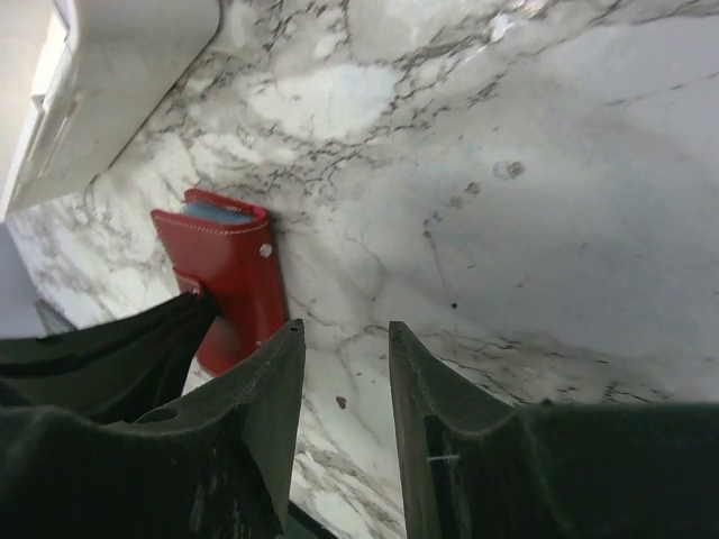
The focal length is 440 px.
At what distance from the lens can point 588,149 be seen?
111 millimetres

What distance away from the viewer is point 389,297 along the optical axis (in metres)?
0.179

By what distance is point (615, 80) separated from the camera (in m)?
0.102

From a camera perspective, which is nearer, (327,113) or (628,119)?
(628,119)

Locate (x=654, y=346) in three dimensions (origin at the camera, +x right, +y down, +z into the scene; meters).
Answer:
(0.080, 0.020, 0.120)

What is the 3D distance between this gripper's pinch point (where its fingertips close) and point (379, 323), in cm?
4.3

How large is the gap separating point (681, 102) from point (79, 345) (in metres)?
0.196

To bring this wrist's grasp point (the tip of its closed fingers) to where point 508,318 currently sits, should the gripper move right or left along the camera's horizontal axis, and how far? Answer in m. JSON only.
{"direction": "right", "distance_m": 0.054}

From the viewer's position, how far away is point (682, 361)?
0.383ft

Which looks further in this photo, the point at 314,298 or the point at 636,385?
the point at 314,298

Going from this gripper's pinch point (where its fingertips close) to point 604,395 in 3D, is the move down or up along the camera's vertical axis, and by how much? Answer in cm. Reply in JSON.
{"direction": "down", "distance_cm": 1.9}

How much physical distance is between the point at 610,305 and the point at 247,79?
159 mm

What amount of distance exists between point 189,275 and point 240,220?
50 millimetres

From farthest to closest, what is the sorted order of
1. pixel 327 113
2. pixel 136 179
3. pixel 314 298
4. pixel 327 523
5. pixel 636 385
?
1. pixel 327 523
2. pixel 136 179
3. pixel 314 298
4. pixel 327 113
5. pixel 636 385

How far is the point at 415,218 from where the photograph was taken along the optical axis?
0.155 metres

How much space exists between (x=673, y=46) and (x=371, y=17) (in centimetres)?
8.2

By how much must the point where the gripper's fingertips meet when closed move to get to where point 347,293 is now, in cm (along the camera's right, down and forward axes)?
(-0.1, -1.0, 4.6)

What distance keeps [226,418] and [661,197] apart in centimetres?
10.8

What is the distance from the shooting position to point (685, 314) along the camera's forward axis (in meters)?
0.112

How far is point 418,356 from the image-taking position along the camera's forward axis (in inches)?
4.21

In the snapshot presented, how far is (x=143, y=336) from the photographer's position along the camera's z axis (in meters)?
0.187

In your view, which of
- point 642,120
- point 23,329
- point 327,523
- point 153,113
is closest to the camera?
point 642,120

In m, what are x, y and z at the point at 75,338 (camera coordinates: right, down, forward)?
(-0.107, 0.024, 0.162)

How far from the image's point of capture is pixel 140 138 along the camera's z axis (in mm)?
261

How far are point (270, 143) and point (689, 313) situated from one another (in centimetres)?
15.9

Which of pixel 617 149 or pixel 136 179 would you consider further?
pixel 136 179

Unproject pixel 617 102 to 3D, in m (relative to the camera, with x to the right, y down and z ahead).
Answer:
(0.060, -0.040, 0.103)
